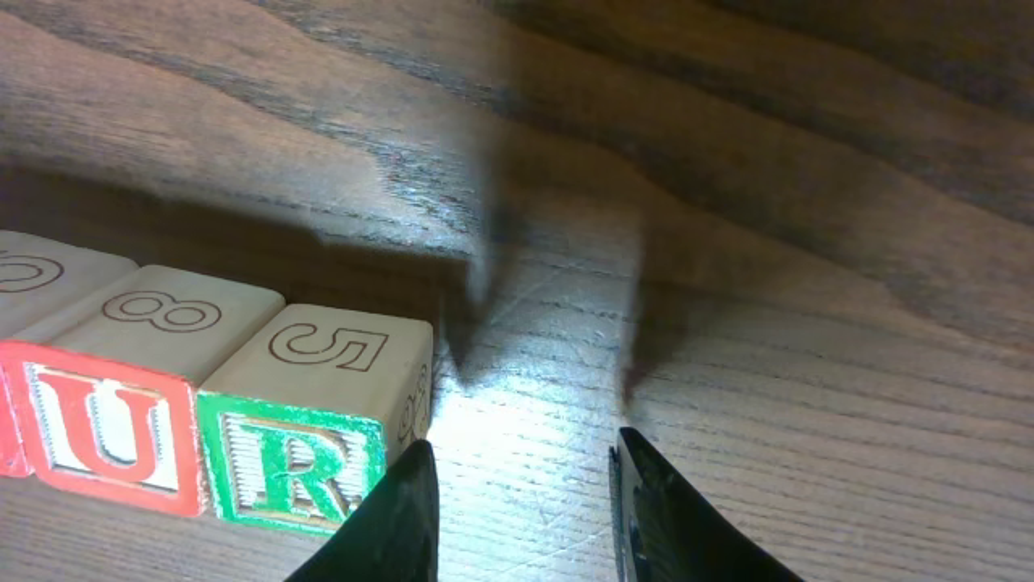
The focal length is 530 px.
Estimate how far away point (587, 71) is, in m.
0.082
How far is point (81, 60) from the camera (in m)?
0.089
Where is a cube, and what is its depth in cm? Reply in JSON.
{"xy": [314, 404], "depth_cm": 7.8}
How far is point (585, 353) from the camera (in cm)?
10.3
